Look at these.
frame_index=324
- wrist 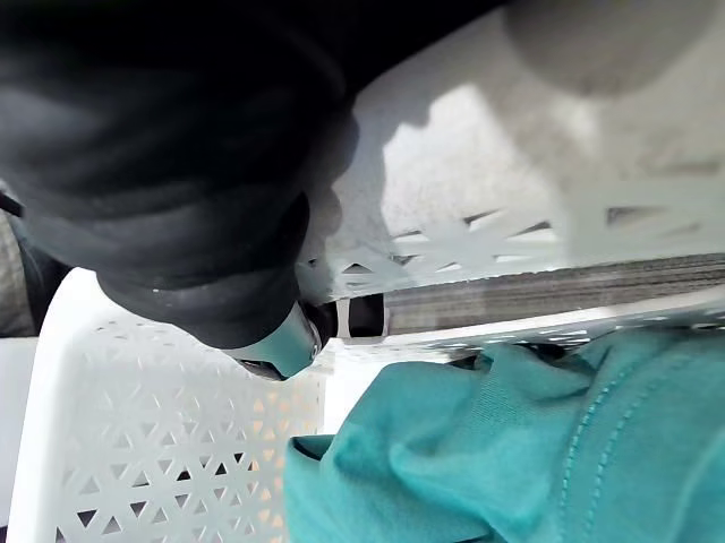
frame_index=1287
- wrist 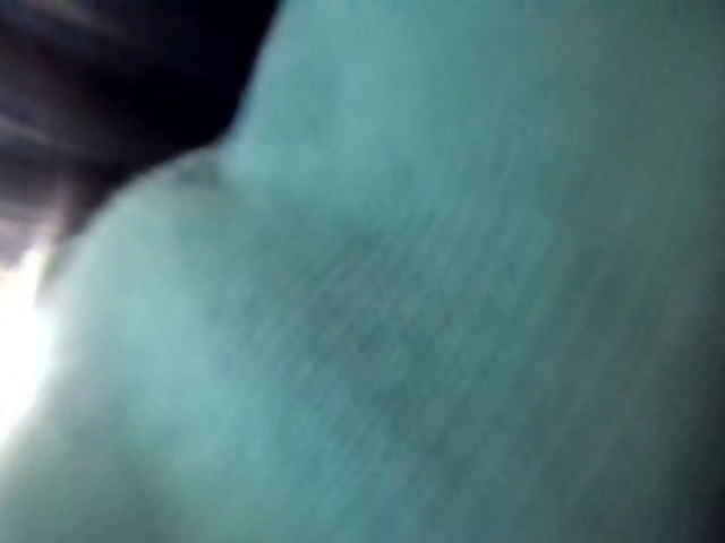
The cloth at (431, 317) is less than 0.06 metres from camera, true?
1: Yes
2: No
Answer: 1
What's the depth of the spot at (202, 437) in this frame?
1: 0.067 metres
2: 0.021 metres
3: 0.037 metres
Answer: 1
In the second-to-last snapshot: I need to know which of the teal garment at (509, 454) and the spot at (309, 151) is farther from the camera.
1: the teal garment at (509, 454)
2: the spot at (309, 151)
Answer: 1
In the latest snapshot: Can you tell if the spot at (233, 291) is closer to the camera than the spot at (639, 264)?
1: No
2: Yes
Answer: 1
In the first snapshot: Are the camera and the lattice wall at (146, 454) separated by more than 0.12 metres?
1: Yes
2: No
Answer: 1
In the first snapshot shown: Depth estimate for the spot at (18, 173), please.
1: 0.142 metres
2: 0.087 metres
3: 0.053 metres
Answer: 3
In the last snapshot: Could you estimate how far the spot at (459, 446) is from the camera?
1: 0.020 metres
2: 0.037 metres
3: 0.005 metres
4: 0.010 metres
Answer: 2
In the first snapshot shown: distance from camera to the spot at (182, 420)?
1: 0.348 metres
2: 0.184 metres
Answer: 2
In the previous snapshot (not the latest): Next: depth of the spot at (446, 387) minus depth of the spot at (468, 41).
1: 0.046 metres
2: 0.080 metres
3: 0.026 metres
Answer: 2
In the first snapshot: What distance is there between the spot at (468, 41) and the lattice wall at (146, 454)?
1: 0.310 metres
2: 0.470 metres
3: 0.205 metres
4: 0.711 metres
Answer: 3
